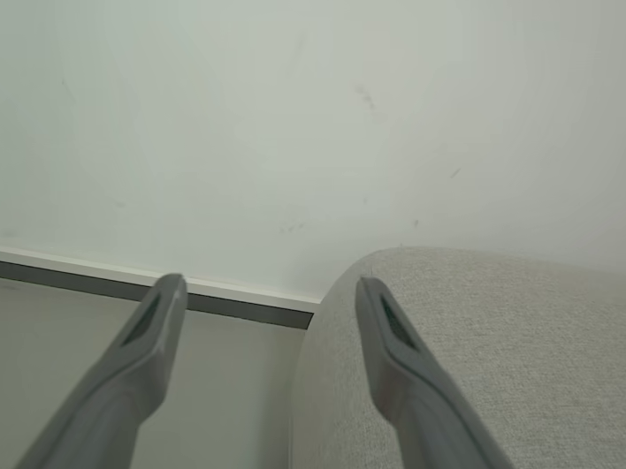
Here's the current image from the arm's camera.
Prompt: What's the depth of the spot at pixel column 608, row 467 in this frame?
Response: 24.0 cm

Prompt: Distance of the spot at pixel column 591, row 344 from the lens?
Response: 33.0 cm

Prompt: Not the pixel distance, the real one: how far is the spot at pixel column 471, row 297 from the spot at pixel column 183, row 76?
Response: 47.5 cm

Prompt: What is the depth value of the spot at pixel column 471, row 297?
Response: 37.3 cm

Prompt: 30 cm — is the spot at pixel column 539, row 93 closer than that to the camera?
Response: No

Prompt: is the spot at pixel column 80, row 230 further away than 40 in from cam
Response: No

